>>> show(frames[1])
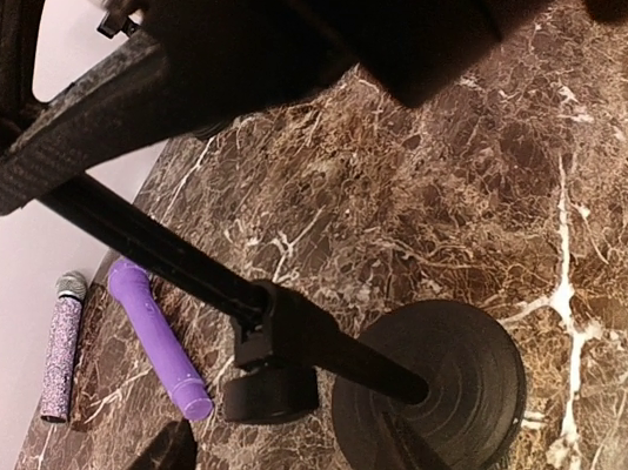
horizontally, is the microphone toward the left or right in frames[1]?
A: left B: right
A

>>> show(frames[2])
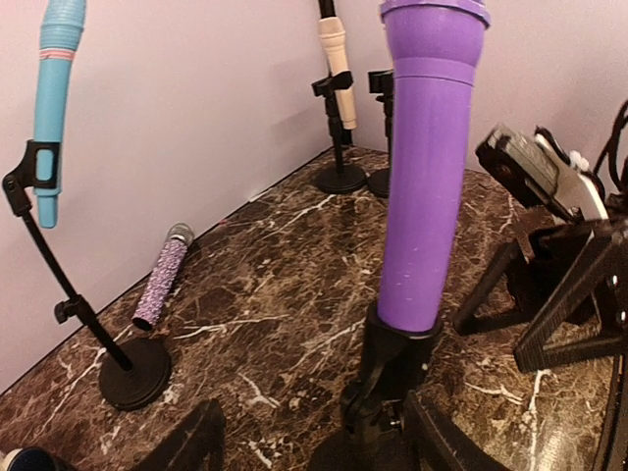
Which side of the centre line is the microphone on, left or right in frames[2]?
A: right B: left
B

